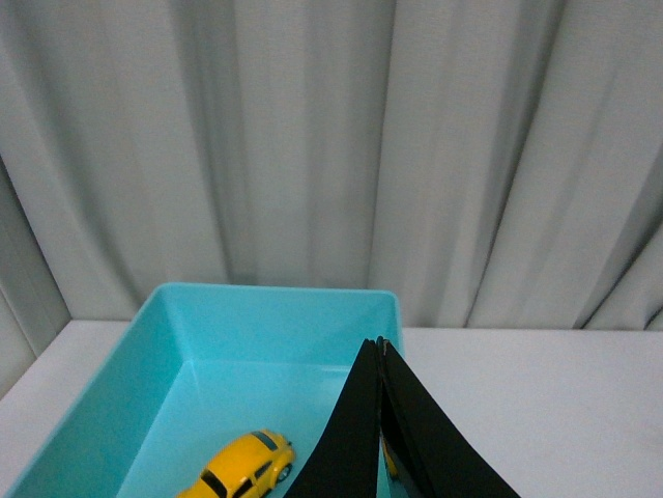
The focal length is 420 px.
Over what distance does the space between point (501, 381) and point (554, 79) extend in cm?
30.1

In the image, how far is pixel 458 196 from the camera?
0.41m

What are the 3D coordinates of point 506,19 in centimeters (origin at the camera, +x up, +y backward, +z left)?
(18.4, -32.0, -13.7)

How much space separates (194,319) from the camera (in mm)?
428

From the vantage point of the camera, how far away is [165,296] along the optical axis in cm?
41.1

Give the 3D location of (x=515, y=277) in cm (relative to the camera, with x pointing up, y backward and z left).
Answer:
(-2.5, -45.8, -20.4)

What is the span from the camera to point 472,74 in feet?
1.11

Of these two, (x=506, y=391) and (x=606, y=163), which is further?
(x=506, y=391)

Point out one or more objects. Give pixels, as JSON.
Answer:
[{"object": "bin", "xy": [268, 301]}]

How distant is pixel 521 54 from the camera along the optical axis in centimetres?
34.8

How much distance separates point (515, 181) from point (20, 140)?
0.46 m

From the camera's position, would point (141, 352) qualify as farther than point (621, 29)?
Yes

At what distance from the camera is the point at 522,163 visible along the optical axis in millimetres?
382

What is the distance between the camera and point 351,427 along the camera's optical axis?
0.07 metres

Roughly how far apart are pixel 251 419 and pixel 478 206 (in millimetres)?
305

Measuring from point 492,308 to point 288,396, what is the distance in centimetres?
25.9

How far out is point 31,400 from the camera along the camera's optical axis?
0.42 meters

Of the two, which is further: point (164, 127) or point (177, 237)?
point (177, 237)
